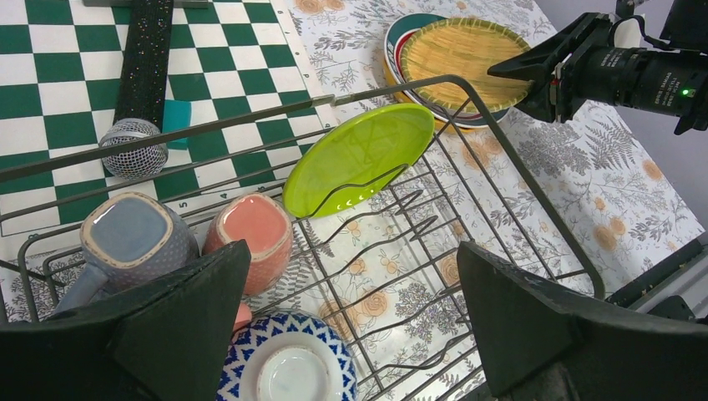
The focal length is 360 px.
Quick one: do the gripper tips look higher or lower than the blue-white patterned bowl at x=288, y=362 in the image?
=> higher
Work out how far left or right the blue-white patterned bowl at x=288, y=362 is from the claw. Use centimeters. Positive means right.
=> -4.2
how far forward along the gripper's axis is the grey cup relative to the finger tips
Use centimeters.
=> 3.3
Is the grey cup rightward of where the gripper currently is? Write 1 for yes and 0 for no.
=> 0
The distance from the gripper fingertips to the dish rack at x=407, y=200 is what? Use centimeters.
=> 27.6
